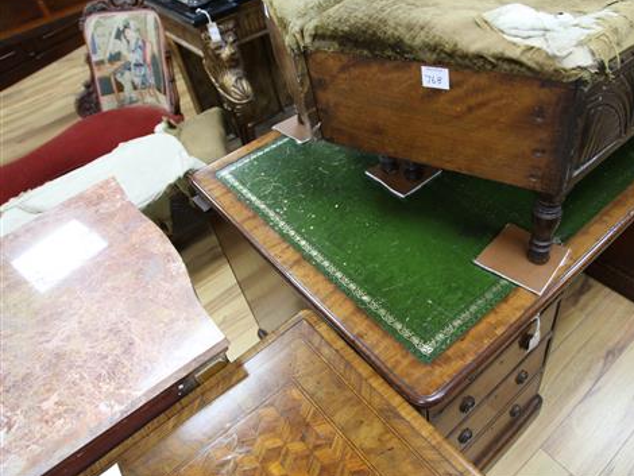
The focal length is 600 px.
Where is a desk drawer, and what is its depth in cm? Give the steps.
Location: (490, 376)
Endpoints: (437, 429), (557, 309)
Size in pixels = √((557 - 437)² + (429 - 309)²) = 170 px
Physical size ≈ 32.8 cm
Distance from the camera = focal length · physical size / size in pixels = 600 · 32.8 / 170 = 115.8 cm
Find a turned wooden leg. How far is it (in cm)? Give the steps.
Location: (544, 228)
Endpoints: (536, 263), (551, 196)
Size in pixels = √((551 - 536)² + (263 - 196)²) = 69 px
Physical size ≈ 11.9 cm
Distance from the camera = focal length · physical size / size in pixels = 600 · 11.9 / 69 = 103.5 cm
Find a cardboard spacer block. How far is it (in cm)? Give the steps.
Location: (518, 262)
Endpoints: (484, 248), (556, 271)
Size in pixels = √((556 - 484)² + (271 - 248)²) = 76 px
Physical size ≈ 14.0 cm
Distance from the camera = focal length · physical size / size in pixels = 600 · 14.0 / 76 = 110.5 cm
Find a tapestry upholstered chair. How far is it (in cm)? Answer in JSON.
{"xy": [126, 57], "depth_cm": 229.0}
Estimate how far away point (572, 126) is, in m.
0.853
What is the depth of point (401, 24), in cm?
91.0
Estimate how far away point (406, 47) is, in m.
0.915
